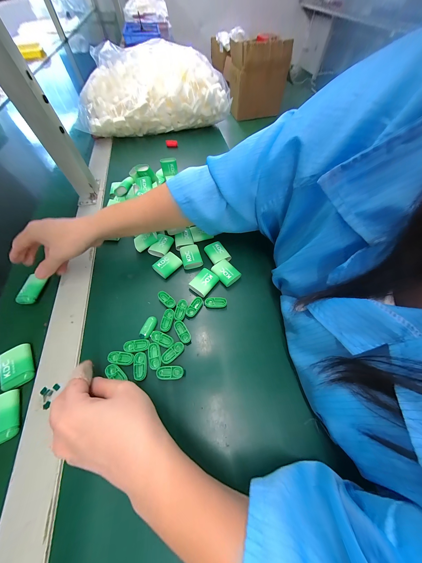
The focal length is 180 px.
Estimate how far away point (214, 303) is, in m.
0.28
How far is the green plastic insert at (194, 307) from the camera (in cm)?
28.1
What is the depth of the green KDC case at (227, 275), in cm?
31.1
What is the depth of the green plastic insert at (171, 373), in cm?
23.4
